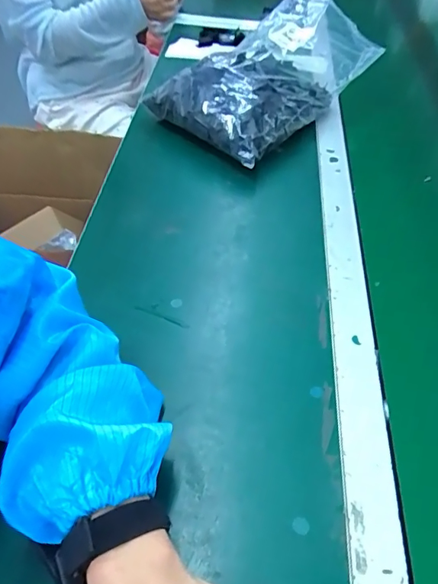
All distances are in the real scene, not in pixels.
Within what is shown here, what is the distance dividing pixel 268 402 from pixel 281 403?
13 mm

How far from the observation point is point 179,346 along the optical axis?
0.452 meters

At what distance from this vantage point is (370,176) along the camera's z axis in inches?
29.93

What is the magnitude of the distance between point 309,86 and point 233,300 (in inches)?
15.74

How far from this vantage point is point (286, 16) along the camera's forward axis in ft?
2.470

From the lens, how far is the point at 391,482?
14.03 inches

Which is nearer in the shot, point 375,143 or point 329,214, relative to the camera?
point 329,214

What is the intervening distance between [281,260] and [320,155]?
0.244m

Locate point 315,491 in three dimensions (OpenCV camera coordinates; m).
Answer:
(0.079, 0.163, 0.357)

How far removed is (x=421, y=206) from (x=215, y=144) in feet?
1.196

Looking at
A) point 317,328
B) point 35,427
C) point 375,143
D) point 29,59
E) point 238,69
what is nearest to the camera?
point 35,427

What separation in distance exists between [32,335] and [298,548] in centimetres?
25.0

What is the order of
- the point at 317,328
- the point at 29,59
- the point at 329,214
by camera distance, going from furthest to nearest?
the point at 29,59
the point at 329,214
the point at 317,328

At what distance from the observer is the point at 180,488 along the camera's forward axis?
360mm

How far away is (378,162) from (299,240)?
0.294m

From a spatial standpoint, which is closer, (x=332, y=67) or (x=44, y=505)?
(x=44, y=505)

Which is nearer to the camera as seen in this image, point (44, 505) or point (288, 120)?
point (44, 505)

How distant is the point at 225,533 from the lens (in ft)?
1.100

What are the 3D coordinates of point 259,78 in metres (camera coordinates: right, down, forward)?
(0.059, -0.301, 0.653)

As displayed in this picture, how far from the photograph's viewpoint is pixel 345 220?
58.1 cm

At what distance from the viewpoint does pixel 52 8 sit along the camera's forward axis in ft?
3.335

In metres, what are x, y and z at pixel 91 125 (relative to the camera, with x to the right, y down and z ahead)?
(-0.306, -0.401, 1.131)

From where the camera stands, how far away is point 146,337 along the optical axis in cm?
46.0
